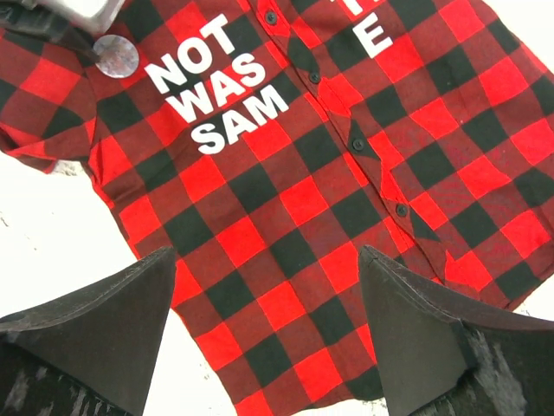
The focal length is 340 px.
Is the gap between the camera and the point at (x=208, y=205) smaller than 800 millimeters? Yep
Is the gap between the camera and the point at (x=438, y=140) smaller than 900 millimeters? Yep
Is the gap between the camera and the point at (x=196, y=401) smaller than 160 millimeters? Nope
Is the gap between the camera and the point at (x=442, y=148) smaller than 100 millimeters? Nope
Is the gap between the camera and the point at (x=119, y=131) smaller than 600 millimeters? Yep
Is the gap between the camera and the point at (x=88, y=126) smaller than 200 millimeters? Nope
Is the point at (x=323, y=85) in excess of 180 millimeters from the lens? Yep
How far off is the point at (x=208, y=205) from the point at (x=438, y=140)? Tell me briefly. Straight-line distance, the point at (x=438, y=140) to the point at (x=208, y=205): 251 millimeters.
